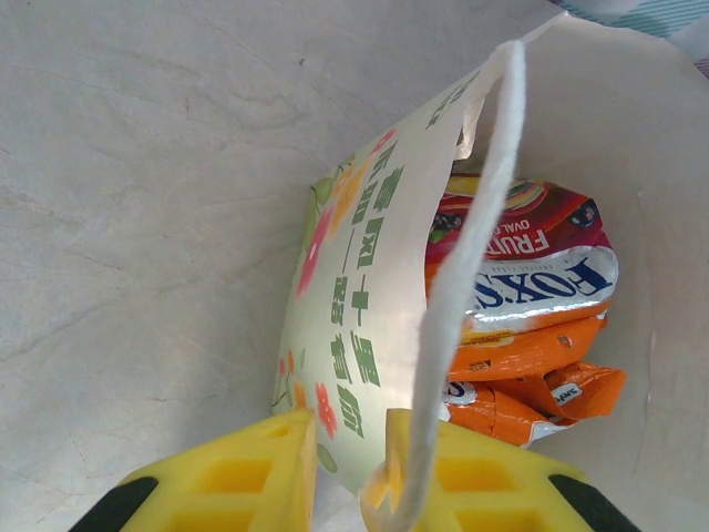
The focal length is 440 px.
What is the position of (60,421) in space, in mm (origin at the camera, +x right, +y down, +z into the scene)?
(-199, 107, 297)

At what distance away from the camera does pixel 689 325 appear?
0.210 meters

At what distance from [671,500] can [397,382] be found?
16.1 cm

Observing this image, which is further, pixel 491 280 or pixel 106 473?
pixel 106 473

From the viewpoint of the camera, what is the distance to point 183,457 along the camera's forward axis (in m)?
0.069

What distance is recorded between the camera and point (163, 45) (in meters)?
0.350

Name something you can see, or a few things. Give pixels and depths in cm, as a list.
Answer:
- bag (521, 321): 17.9 cm

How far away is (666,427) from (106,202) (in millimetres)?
376

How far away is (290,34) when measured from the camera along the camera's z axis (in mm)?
396

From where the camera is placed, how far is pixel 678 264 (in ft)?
0.713

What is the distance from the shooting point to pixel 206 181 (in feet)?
1.158

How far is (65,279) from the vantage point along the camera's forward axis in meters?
0.307

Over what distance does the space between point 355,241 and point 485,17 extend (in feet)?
1.446

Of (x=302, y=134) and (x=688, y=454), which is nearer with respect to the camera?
(x=688, y=454)

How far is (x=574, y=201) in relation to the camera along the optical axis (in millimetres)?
221

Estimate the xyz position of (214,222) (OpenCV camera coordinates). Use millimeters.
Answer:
(-108, -37, 352)

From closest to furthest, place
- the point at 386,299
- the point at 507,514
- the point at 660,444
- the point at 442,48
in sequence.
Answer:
1. the point at 507,514
2. the point at 386,299
3. the point at 660,444
4. the point at 442,48

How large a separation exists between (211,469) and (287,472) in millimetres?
13
